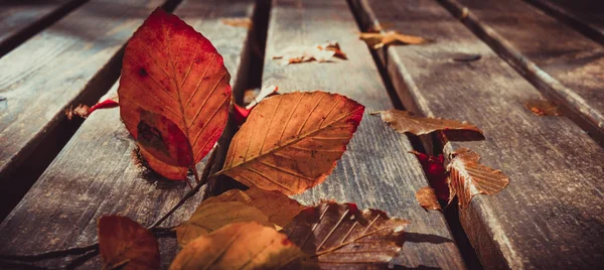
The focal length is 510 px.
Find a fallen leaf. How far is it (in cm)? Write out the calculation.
Pixel: (172, 93)
Endpoints: (160, 8), (182, 177)
Apparent size = sqrt((182 - 160)**2 + (177 - 8)**2) = 170 px
Physical size ~ 7.5 cm
Depth = focal length * physical size / apparent size = 510 * 7.5 / 170 = 22.5 cm
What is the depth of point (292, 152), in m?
0.237
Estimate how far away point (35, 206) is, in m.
0.253
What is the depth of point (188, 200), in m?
0.255
